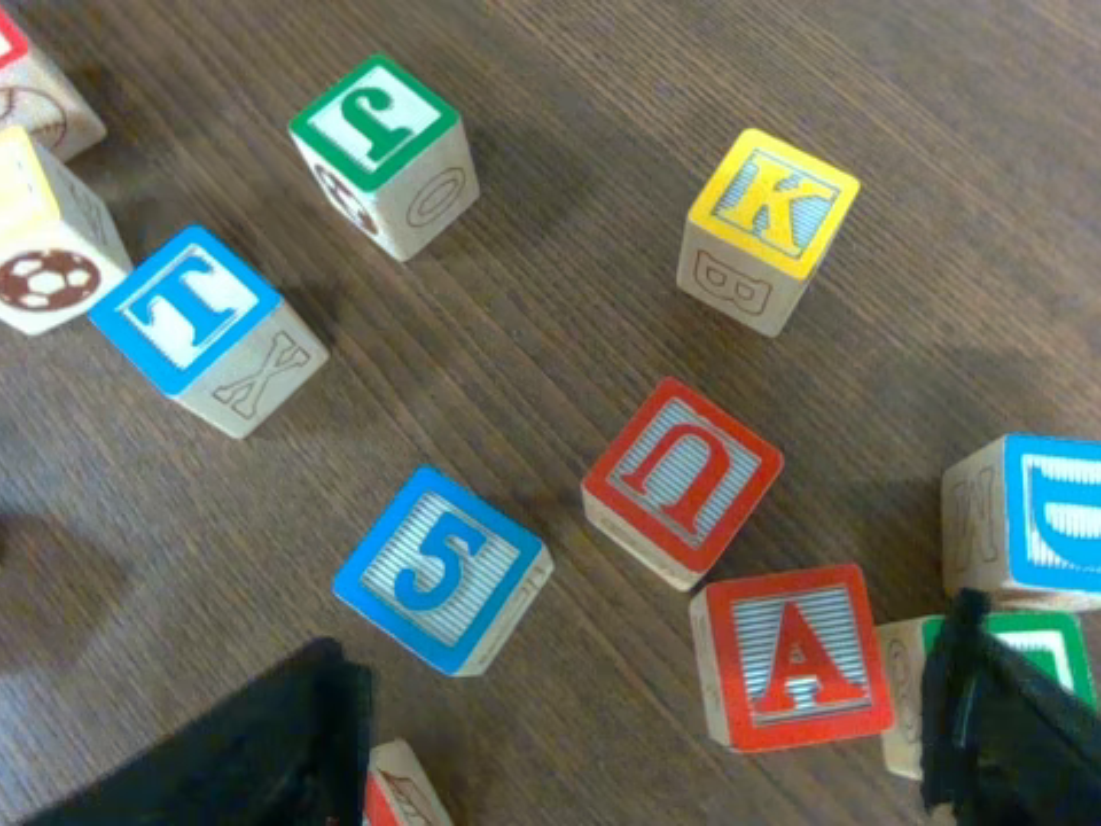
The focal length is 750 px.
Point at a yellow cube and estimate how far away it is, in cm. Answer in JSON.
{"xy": [769, 207], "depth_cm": 16.6}
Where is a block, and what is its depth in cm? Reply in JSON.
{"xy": [448, 570], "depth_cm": 14.1}
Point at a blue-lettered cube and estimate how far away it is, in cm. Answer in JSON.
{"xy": [1051, 501], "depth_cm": 14.5}
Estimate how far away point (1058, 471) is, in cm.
14.6
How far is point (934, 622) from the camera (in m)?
0.141
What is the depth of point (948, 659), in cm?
8.8
